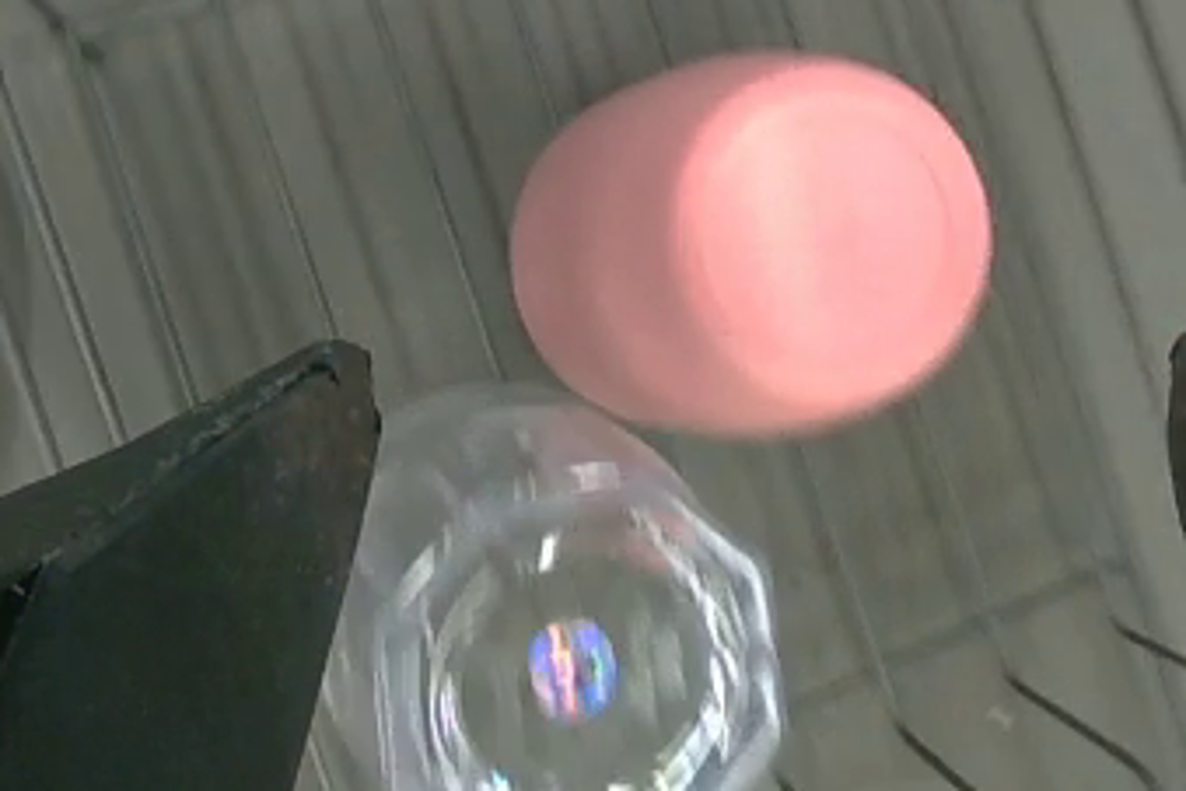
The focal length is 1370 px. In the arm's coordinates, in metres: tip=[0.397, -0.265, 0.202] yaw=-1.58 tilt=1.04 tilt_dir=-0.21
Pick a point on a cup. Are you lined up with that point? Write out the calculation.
Cup: pixel (750, 239)
Where the gripper would land, going straight down: (611, 380)
Error right in the picture ~ 0.014 m
Error up in the picture ~ 0.021 m
Picture right, in the arm's axes = (cos(yaw), sin(yaw)) = (cos(-1.58), sin(-1.58)) = (-0.009, -1.000)
Picture up, in the arm's axes = (-sin(yaw), cos(yaw)) = (1.000, -0.009)
Move = error right * picture right + error up * picture up = 0.014 * (-0.009, -1.000) + 0.021 * (1.000, -0.009) = (0.021, -0.014) m
Goal = tip + move = (0.397, -0.265) + (0.021, -0.014) = (0.418, -0.279) m
Length of the move = sqrt(0.021**2 + (-0.014)**2) = 0.025 m
Lined up (within 0.02 m)? 0.025 >= 0.02, so no
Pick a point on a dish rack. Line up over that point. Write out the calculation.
Dish rack: pixel (229, 12)
Where the gripper would land, going straight down: (611, 380)
Error right in the picture ~ -0.070 m
Error up in the picture ~ 0.083 m
Picture right, in the arm's axes = (cos(yaw), sin(yaw)) = (cos(-1.58), sin(-1.58)) = (-0.009, -1.000)
Picture up, in the arm's axes = (-sin(yaw), cos(yaw)) = (1.000, -0.009)
Move = error right * picture right + error up * picture up = -0.070 * (-0.009, -1.000) + 0.083 * (1.000, -0.009) = (0.084, 0.069) m
Goal = tip + move = (0.397, -0.265) + (0.084, 0.069) = (0.481, -0.196) m
Length of the move = sqrt(0.084**2 + 0.069**2) = 0.109 m
Lined up already (within 0.02 m)? 0.109 >= 0.02, so no
